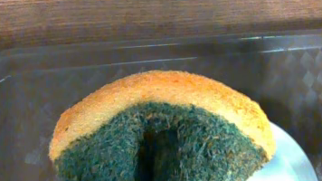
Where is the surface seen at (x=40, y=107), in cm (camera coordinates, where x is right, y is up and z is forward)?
(-8.9, -1.2, 21.8)

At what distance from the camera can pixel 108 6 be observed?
9.37 inches

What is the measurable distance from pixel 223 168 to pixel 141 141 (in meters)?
0.021

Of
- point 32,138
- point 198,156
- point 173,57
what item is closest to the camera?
point 198,156

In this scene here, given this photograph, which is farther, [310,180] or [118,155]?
[310,180]

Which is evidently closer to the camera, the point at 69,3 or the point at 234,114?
the point at 234,114

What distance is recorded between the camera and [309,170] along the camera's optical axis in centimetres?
26.5

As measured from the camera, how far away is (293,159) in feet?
0.864

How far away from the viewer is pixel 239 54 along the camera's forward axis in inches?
10.38

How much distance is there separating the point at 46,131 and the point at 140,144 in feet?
0.543

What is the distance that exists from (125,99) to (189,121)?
0.055 ft

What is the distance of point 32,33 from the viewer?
0.222 m

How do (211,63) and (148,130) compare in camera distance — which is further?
(211,63)

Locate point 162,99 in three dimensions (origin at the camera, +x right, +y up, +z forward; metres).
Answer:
(0.000, -0.002, 0.073)

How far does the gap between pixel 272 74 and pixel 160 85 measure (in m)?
0.223

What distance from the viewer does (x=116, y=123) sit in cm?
7.2

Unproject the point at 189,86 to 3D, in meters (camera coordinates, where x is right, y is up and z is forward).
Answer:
(0.007, 0.001, 0.075)

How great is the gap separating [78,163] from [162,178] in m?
0.021

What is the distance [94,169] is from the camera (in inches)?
2.86

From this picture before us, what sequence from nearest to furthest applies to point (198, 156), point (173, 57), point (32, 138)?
1. point (198, 156)
2. point (32, 138)
3. point (173, 57)

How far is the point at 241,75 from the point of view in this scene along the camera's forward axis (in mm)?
262

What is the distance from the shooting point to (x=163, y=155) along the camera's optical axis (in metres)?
0.072

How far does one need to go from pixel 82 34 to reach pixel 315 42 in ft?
0.715
